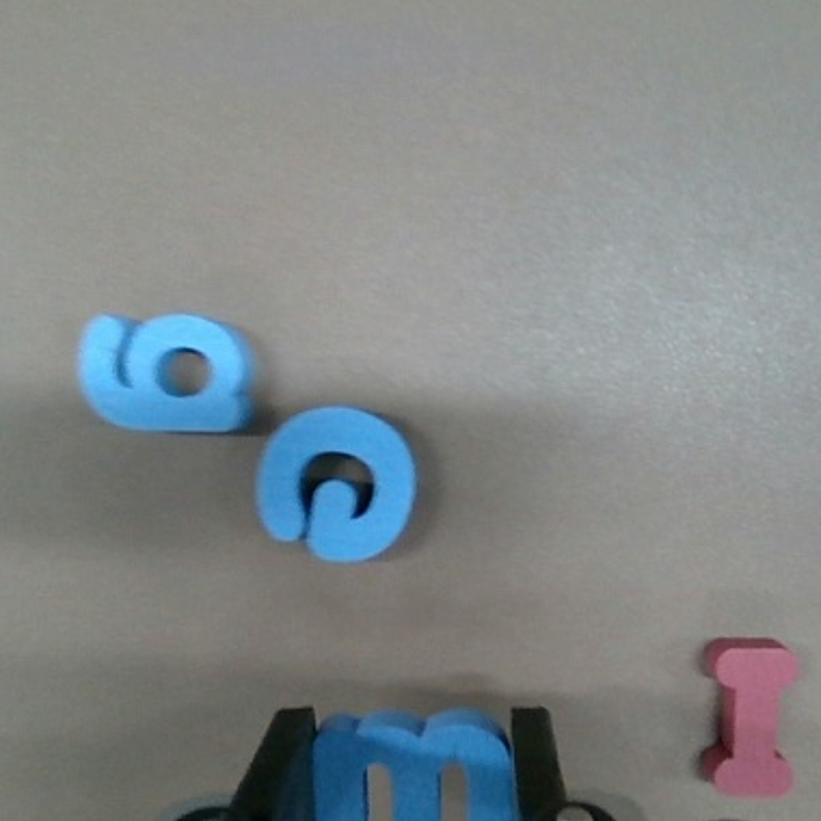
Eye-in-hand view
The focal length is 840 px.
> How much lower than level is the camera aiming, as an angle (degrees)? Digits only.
85
